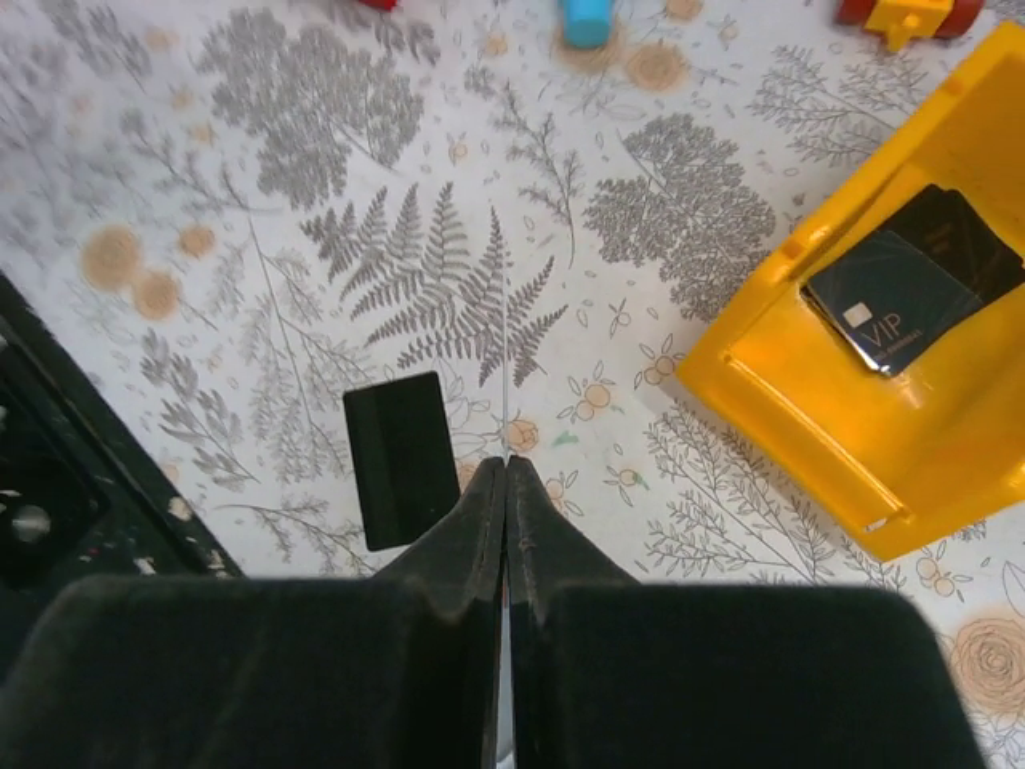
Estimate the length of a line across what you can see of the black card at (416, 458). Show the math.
Physical span ≈ 5.3 cm
Endpoints: (354, 469), (452, 453)
Span in the image = sqrt((452 - 354)^2 + (469 - 453)^2) = 99 px
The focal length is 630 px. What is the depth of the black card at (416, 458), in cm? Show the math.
Depth = focal length * physical span / span in the image = 630 * 5.3 / 99 = 33.7 cm
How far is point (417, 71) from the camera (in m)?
0.36
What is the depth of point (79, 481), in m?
0.35
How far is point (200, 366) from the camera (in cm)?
35.0
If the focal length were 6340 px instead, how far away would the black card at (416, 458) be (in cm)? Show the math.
Depth = focal length * physical span / span in the image = 6340 * 5.3 / 99 = 339.4 cm
